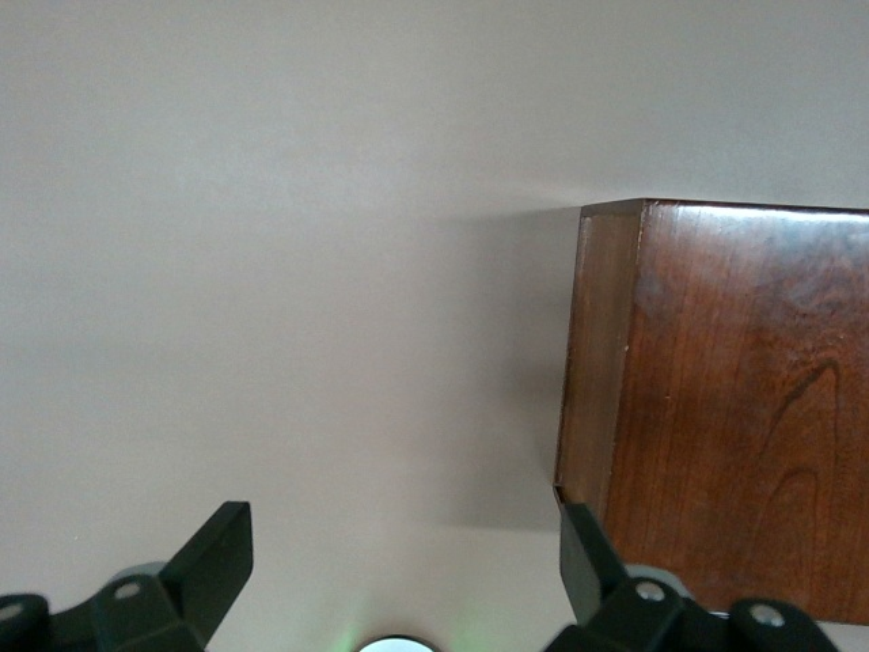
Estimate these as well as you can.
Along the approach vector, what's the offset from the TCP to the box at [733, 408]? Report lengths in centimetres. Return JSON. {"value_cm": 24.8}
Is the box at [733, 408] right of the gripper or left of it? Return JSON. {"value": "right"}
